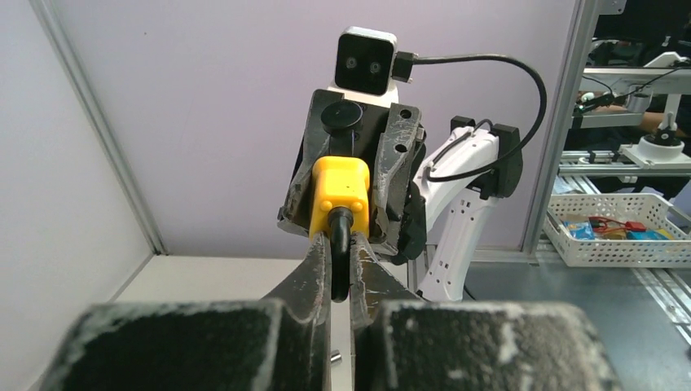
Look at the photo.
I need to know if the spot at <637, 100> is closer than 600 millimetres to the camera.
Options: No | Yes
No
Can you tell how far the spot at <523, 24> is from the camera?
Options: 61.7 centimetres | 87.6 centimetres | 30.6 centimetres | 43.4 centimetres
61.7 centimetres
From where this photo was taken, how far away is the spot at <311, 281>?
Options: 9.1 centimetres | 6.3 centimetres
9.1 centimetres
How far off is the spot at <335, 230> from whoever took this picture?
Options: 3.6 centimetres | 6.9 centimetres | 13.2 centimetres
13.2 centimetres
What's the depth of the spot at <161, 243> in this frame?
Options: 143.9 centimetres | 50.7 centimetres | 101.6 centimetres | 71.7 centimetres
101.6 centimetres
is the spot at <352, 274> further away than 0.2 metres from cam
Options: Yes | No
No
